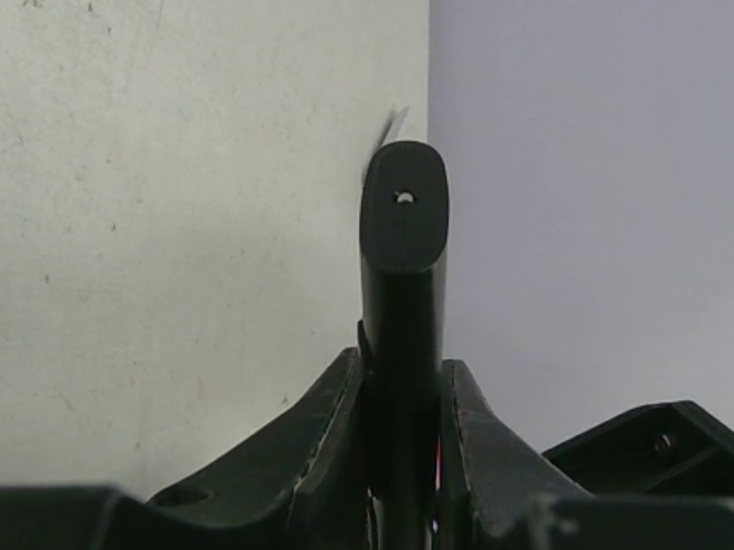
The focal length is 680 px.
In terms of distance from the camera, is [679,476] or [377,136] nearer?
[679,476]

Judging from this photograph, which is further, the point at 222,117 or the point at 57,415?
the point at 222,117

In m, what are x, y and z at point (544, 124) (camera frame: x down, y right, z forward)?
(-0.188, 0.222, 0.832)

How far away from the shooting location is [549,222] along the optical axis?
2.702ft

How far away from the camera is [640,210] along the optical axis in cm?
79.3

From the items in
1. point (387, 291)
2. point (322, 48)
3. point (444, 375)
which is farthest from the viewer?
point (322, 48)

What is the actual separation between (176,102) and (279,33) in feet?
0.428

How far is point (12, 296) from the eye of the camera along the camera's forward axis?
222mm

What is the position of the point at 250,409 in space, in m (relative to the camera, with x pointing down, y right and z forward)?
(0.075, -0.064, 0.378)

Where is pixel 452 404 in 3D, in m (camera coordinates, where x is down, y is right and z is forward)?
(0.021, 0.014, 0.109)

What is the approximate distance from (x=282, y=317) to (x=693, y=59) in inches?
25.18

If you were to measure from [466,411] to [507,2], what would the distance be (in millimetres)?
853

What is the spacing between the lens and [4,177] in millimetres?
219

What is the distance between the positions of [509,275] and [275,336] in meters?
0.481

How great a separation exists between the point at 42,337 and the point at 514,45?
75.1 cm

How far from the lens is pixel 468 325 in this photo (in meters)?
0.844

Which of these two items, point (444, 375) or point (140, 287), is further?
point (140, 287)

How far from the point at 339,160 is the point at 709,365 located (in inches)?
20.63

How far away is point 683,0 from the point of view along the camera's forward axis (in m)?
0.791

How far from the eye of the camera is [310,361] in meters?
0.467

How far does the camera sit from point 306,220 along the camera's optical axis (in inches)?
18.10

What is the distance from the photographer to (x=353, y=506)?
10.3 centimetres

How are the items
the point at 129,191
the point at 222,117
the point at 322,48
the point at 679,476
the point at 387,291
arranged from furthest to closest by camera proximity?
the point at 322,48
the point at 222,117
the point at 129,191
the point at 679,476
the point at 387,291
